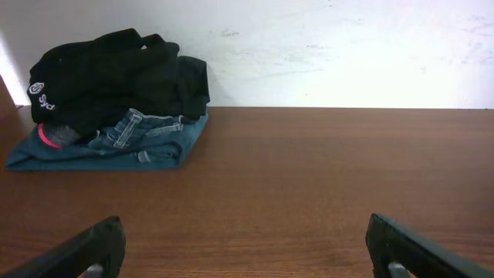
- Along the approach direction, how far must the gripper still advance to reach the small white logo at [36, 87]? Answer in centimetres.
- 28 cm
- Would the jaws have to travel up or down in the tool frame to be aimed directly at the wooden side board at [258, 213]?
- down
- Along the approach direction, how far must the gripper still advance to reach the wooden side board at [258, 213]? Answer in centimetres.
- 18 cm
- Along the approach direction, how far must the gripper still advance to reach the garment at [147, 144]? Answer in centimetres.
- 28 cm
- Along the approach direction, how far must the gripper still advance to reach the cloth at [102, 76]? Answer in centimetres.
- 30 cm
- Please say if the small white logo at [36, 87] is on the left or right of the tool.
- left
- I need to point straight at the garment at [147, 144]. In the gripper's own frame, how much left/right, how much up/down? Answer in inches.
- left: 6 in and down: 4 in
